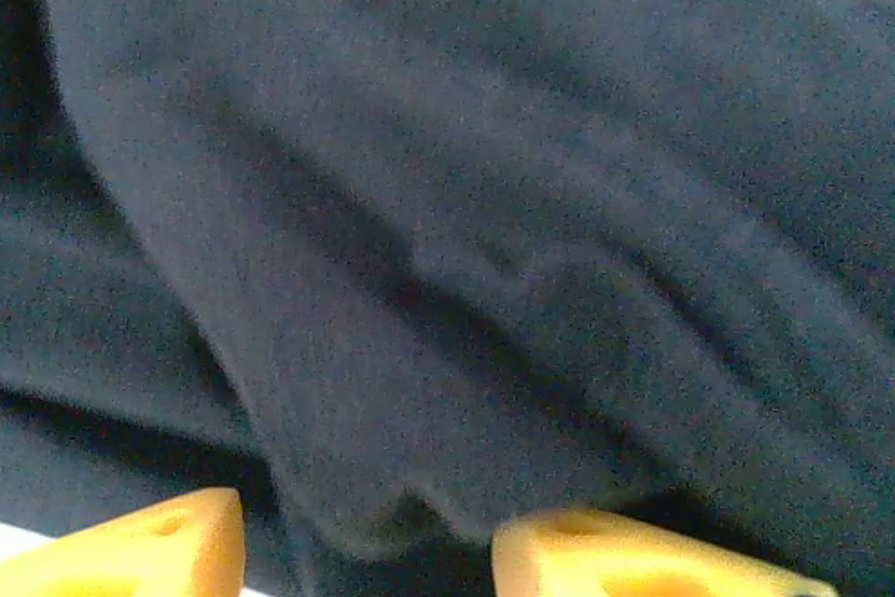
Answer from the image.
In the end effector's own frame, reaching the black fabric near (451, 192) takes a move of 0.01 m right, 0.04 m up and 0.02 m forward.
